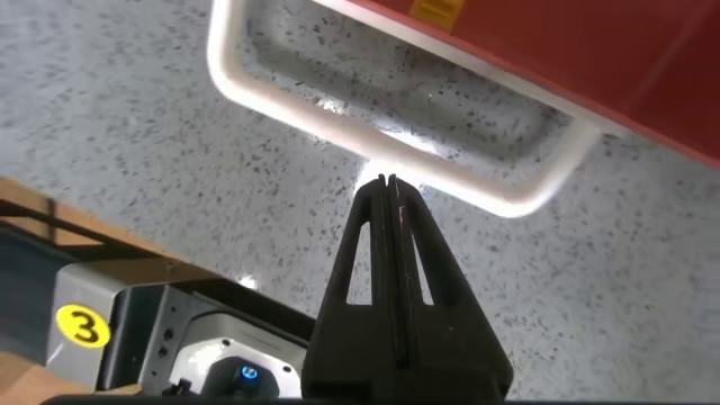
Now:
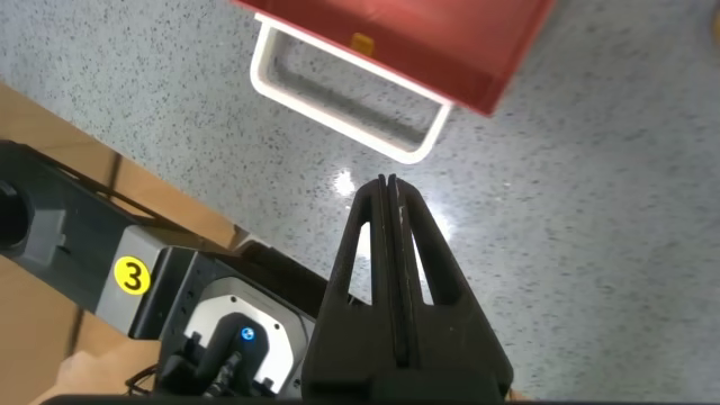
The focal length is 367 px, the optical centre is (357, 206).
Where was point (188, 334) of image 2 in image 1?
[174, 381]
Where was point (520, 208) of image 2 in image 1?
[655, 251]
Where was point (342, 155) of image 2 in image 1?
hidden
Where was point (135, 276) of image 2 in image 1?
[88, 327]
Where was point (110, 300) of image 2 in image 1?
[61, 355]
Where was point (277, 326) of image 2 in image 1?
[287, 369]
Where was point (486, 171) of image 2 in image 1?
[611, 201]
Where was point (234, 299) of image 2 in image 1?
[228, 343]
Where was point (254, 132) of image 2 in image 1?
[227, 147]
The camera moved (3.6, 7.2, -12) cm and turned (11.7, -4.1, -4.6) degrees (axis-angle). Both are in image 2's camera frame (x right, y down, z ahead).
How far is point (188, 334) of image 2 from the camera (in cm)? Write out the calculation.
Same point in image 1: (174, 381)
Lens distortion: small
With the camera's turn undone = (174, 381) rotated by (-11.7, 4.1, 4.6) degrees = (168, 459)
Parallax in y = 459 − 334 = 125 px
Pixels from centre = 459 − 206 = 253 px
Depth = (focal length × move down − pixels from centre × move ahead) / parallax = (367 × 7.2 − 253 × (-12)) / 125 = (2642.4 − (-3036)) / 125 = 5678.4 / 125 = 45.4 cm
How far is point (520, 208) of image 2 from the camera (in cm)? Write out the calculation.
Same point in image 1: (655, 251)
Lens distortion: small
With the camera's turn undone = (655, 251) rotated by (-11.7, 4.1, 4.6) degrees = (712, 365)
Parallax in x = 712 − 520 = 192 px
Pixels from centre = 712 − 357 = 355 px
Depth = (focal length × move right − pixels from centre × move ahead) / parallax = (367 × 3.6 − 355 × (-12)) / 192 = (1321.2 − (-4260)) / 192 = 5581.2 / 192 = 29.1 cm
